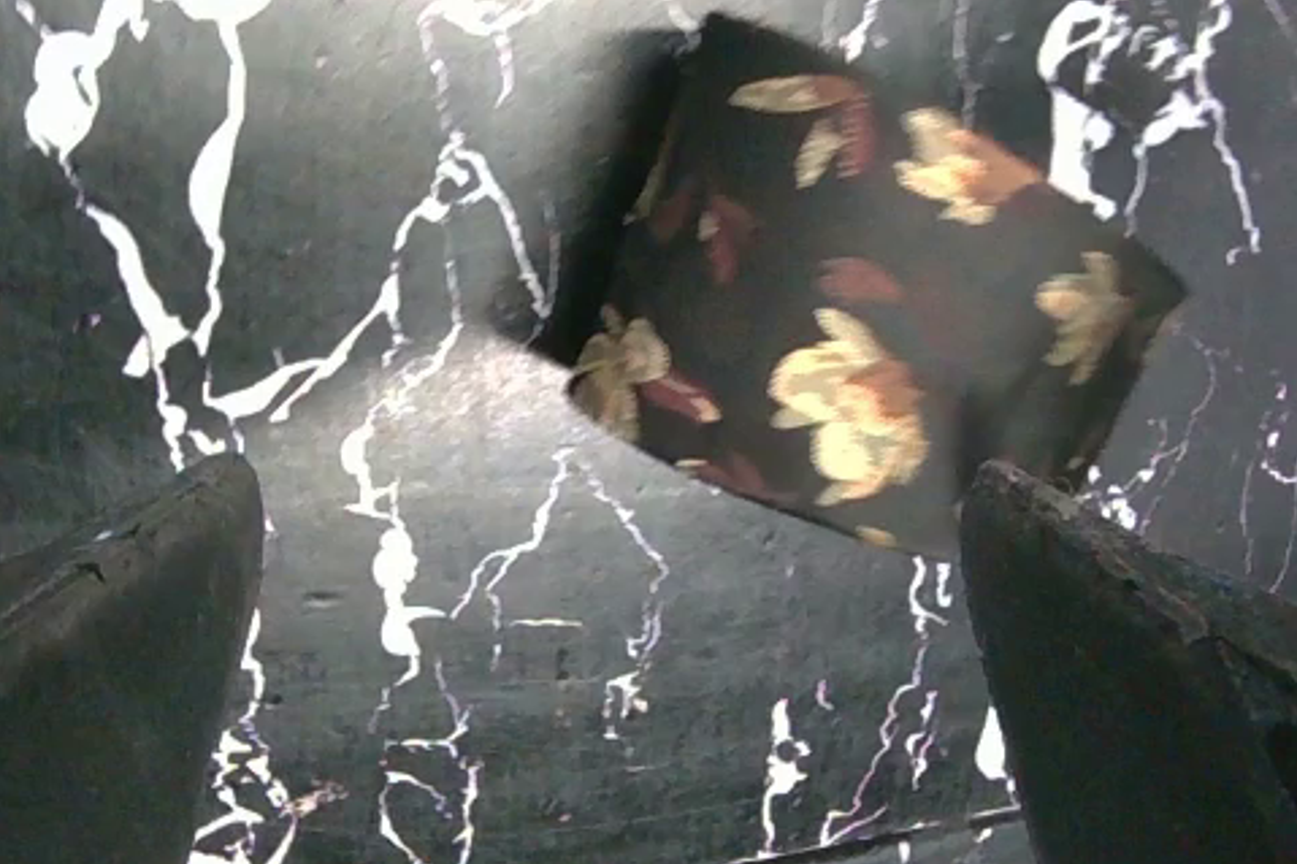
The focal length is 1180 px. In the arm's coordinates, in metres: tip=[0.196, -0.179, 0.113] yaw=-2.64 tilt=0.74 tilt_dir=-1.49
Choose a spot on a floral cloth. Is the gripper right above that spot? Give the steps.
Floral cloth: pixel (854, 323)
Where the gripper would land: (446, 339)
Error right in the image ≈ 0.054 m
Error up in the image ≈ 0.011 m
Image right, in the arm's axes = (cos(yaw), sin(yaw)) = (cos(-2.64), sin(-2.64)) = (-0.877, -0.481)
Image up, in the arm's axes = (-sin(yaw), cos(yaw)) = (0.481, -0.877)
Move = error right * image right + error up * image up = 0.054 * (-0.877, -0.481) + 0.011 * (0.481, -0.877) = (-0.042, -0.036) m
Goal = tip + move = (0.196, -0.179) + (-0.042, -0.036) = (0.154, -0.215) m
Length of the move = sqrt((-0.042)^2 + (-0.036)^2) = 0.055 m
Lined up (within 0.02 m)? 0.055 >= 0.02, so no
